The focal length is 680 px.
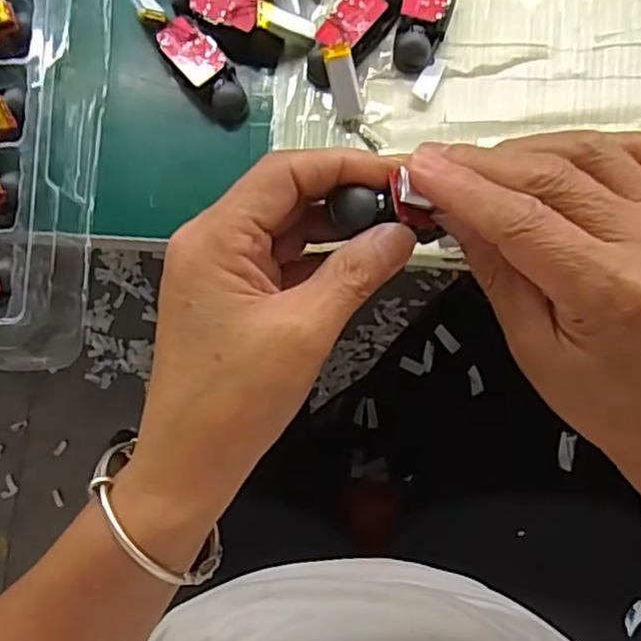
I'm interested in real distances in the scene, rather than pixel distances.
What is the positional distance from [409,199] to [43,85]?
0.20 meters

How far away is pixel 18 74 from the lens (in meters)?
0.34

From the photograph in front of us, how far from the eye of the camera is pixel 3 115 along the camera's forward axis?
0.34 m

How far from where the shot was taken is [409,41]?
13.66 inches

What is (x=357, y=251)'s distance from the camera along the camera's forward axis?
0.24 m

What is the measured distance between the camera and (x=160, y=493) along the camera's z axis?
0.23 meters

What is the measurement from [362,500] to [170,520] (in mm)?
379

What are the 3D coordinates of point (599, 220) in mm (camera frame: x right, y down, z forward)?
(90, -32, 222)

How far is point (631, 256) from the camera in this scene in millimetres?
214

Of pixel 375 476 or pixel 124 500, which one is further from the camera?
pixel 375 476

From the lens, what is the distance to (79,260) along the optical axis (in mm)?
342

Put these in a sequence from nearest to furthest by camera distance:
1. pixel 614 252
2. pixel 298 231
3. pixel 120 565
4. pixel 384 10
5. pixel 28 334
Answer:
pixel 614 252 → pixel 120 565 → pixel 298 231 → pixel 28 334 → pixel 384 10

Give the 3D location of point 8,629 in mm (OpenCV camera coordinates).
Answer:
(-118, 117, 251)

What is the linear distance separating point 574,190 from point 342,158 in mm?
79

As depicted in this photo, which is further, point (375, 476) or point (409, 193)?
point (375, 476)

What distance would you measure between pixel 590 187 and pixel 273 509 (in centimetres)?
44.3

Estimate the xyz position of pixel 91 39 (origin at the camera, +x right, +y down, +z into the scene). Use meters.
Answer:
(-0.118, -0.145, 0.359)

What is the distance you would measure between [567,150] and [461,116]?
0.13 m

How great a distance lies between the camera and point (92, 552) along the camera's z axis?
239mm

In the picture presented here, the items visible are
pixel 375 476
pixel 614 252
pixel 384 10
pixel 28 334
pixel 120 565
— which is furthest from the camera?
pixel 375 476

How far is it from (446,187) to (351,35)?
0.481ft

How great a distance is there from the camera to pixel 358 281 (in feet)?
0.79

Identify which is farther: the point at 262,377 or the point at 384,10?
the point at 384,10
